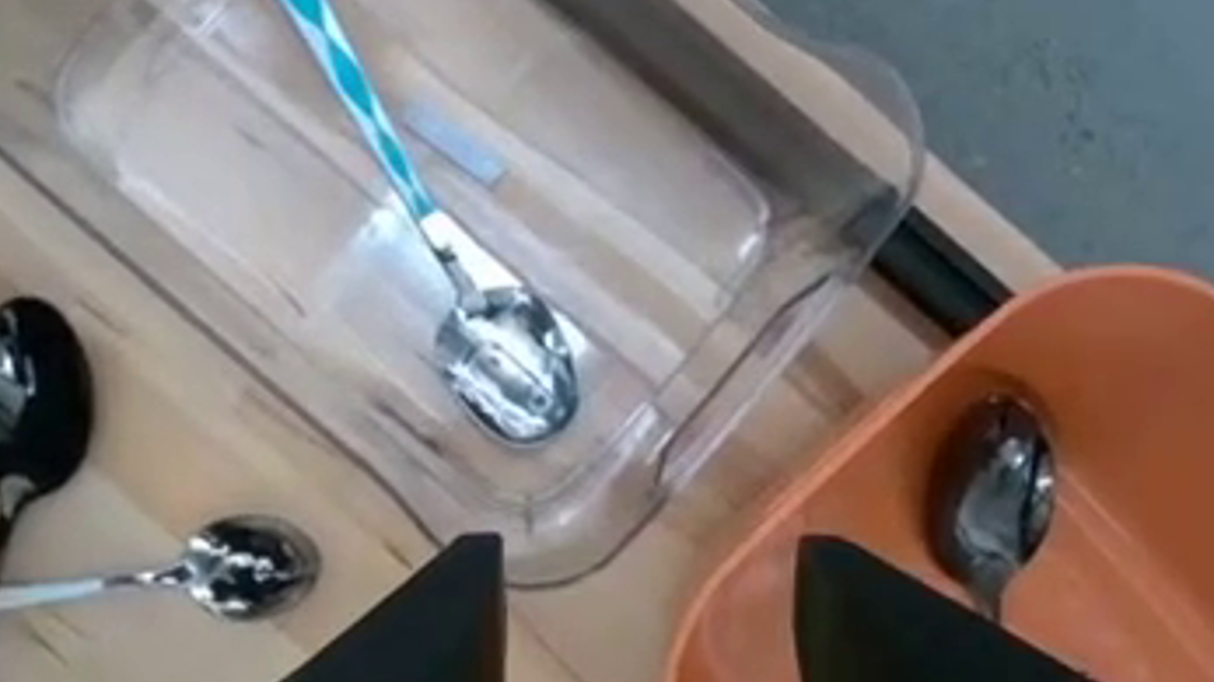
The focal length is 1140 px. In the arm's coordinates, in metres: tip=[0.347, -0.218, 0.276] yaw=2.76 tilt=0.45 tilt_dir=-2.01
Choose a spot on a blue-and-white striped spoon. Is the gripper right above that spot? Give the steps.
Blue-and-white striped spoon: pixel (400, 176)
Spot straight below the gripper: (556, 525)
Gap right in the picture ≈ -0.054 m
Gap up in the picture ≈ 0.115 m
Picture right, in the arm's axes = (cos(yaw), sin(yaw)) = (cos(2.76), sin(2.76)) = (-0.928, 0.372)
Picture up, in the arm's axes = (-sin(yaw), cos(yaw)) = (-0.372, -0.928)
Move = gap right × picture right + gap up × picture up = -0.054 × (-0.928, 0.372) + 0.115 × (-0.372, -0.928) = (0.007, -0.127) m
New position = tip + move = (0.347, -0.218) + (0.007, -0.127) = (0.354, -0.345) m
Distance to move = √(0.007² + (-0.127)²) = 0.127 m
Lined up (within 0.02 m)? 0.127 ≥ 0.02, so no
